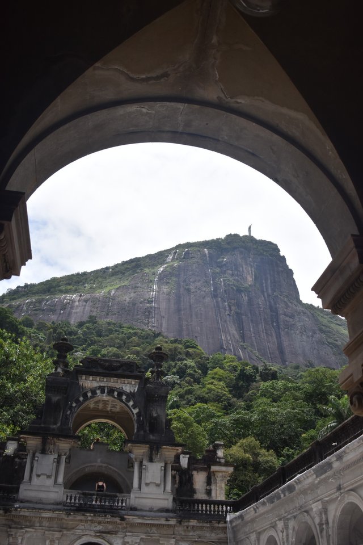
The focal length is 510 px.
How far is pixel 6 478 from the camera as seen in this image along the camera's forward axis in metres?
20.2

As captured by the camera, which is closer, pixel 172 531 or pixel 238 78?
pixel 238 78

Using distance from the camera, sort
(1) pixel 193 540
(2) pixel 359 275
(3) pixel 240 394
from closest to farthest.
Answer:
(2) pixel 359 275 < (1) pixel 193 540 < (3) pixel 240 394

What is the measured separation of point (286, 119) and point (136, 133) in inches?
56.1

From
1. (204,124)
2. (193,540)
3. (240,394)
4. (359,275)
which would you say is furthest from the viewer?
(240,394)

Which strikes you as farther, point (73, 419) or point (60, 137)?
point (73, 419)

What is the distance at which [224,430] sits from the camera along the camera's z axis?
40.8 m

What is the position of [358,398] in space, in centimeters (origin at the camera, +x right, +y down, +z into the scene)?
(127, 90, 367)

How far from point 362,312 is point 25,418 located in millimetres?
31028

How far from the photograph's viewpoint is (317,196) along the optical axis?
4426mm

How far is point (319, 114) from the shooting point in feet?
13.0

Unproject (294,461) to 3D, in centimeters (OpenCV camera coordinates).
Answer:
(310, 517, 1400)

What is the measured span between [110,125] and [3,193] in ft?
4.73

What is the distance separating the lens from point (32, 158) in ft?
13.1

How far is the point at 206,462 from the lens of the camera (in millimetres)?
22172

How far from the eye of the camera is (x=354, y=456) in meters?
10.0

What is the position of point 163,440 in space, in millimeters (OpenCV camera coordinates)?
(-765, 6953, 21188)

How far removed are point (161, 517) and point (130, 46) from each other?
18938 millimetres

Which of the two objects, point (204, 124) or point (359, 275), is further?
point (204, 124)

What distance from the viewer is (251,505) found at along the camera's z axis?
1636 cm

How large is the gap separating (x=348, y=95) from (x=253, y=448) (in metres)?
33.1

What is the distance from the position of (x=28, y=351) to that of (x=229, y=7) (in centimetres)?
3504

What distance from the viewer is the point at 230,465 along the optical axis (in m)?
22.0
